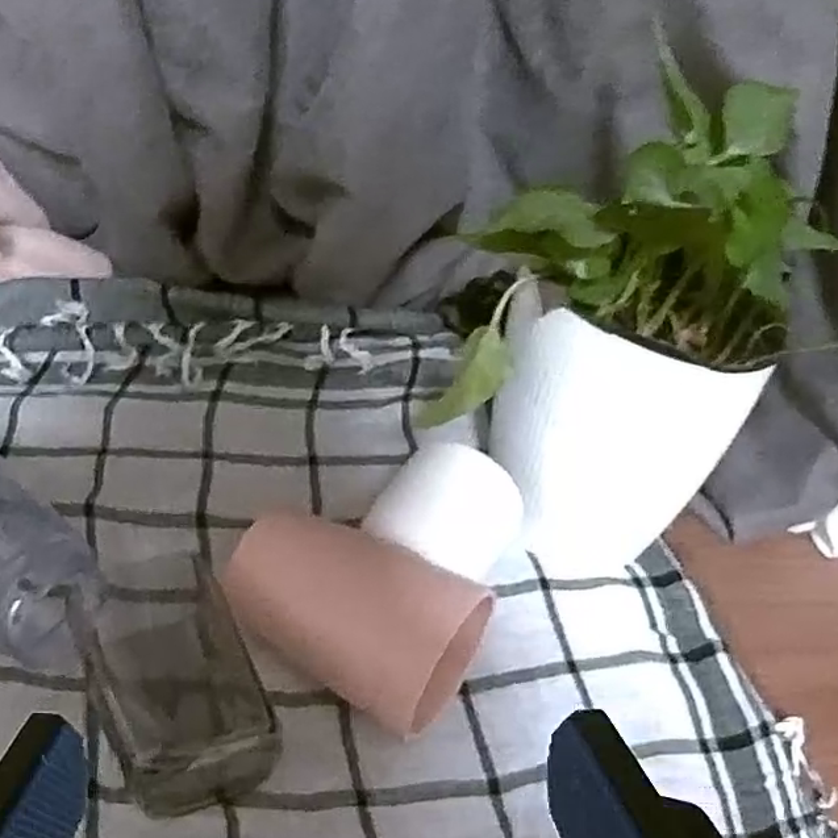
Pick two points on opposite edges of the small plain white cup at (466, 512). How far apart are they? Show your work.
Physical span: about 6.8 cm
Edges: (394, 477), (517, 537)
Apparent span = sqrt((517 - 394)^2 + (537 - 477)^2) = 137 px
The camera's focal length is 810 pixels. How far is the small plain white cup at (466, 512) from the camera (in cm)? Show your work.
Depth = focal length * physical span / apparent span = 810 * 6.8 / 137 = 40.2 cm
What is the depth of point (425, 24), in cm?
34.3
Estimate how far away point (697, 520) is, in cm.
48.4
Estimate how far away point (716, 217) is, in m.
0.288
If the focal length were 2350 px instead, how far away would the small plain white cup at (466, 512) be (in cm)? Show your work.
Depth = focal length * physical span / apparent span = 2350 * 6.8 / 137 = 116.6 cm
